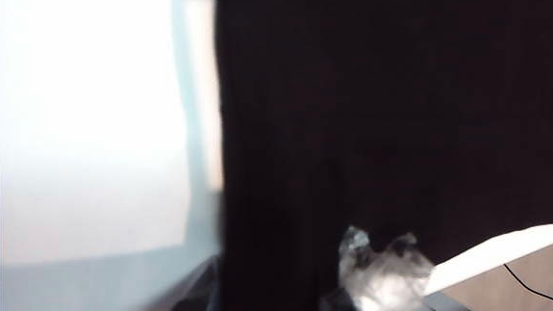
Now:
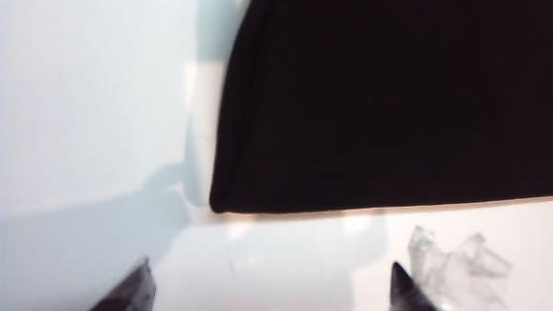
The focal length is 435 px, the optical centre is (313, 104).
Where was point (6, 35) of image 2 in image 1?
out of view
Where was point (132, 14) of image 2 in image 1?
out of view
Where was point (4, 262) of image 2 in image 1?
out of view
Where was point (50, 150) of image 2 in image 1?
out of view
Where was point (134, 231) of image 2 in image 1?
out of view
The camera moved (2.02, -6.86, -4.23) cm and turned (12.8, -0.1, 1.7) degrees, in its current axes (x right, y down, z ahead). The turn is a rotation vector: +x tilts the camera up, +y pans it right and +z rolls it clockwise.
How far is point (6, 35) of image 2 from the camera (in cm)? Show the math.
In image 1: out of view, so can't triangulate
Depth by eye: about 10.8 cm
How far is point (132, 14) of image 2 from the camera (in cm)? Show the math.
In image 1: out of view, so can't triangulate
Depth by eye: about 12.3 cm
